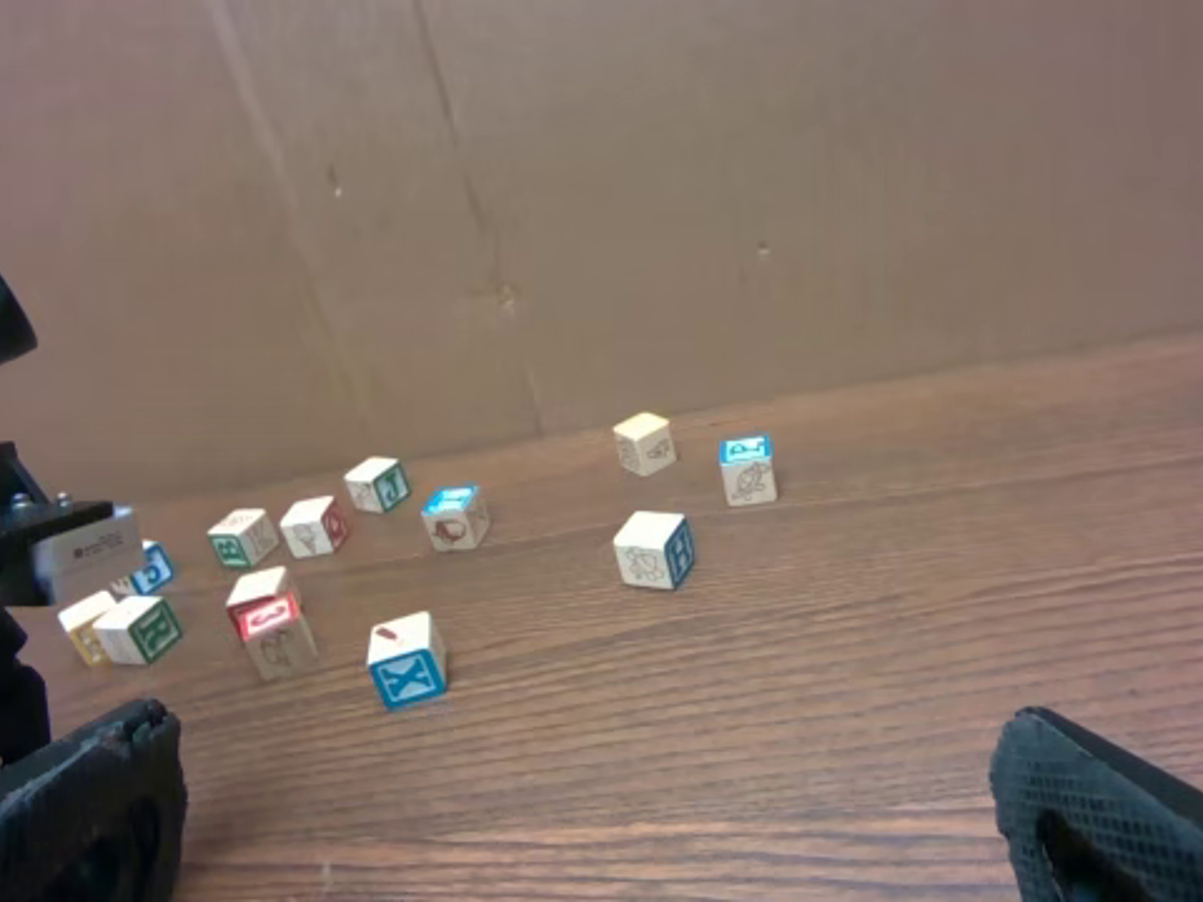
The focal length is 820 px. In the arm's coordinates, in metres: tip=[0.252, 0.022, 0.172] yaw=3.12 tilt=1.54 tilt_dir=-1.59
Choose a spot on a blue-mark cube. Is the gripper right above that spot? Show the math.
Blue-mark cube: at (404, 662)
Where the gripper would land: below the picture
Offset right in the picture ≈ -0.139 m
Offset up in the picture ≈ 0.234 m
Picture right, in the arm's axes = (cos(yaw), sin(yaw)) = (cos(3.12), sin(3.12)) = (-1.000, 0.022)
Picture up, in the arm's axes = (-sin(yaw), cos(yaw)) = (-0.022, -1.000)
Move = offset right · picture right + offset up · picture up = -0.139 · (-1.000, 0.022) + 0.234 · (-0.022, -1.000) = (0.134, -0.237) m
New position = tip + move = (0.252, 0.022) + (0.134, -0.237) = (0.386, -0.215) m
Length of the move = √(0.134² + (-0.237)²) = 0.272 m
Lined up (within 0.02 m)? 0.272 ≥ 0.02, so no
